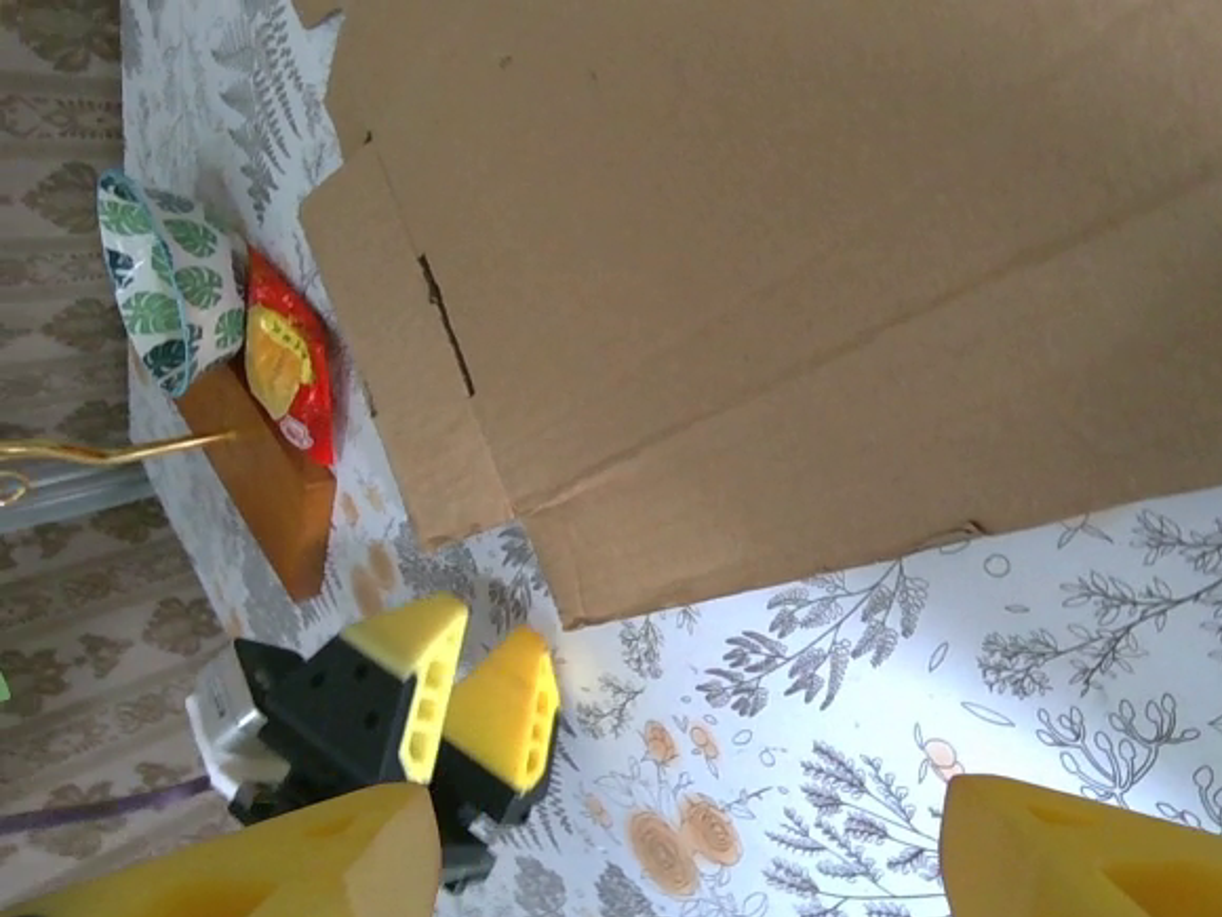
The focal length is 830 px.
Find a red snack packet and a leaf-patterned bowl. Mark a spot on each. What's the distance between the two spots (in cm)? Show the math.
Red snack packet: pixel (283, 346), depth ≈ 43.6 cm
Leaf-patterned bowl: pixel (148, 268), depth ≈ 49.1 cm
Gap in the image plane ≈ 12.4 cm
Depth gap = 49.1 - 43.6 = 5.5 cm
Total distance = √(gap in the image plane² + depth gap²) = √(12.4² + 5.5²) = 13.6 cm
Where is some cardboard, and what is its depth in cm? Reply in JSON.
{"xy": [812, 285], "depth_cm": 20.2}
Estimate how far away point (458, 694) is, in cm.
34.6
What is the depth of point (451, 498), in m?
0.330
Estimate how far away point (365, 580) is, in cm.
48.8
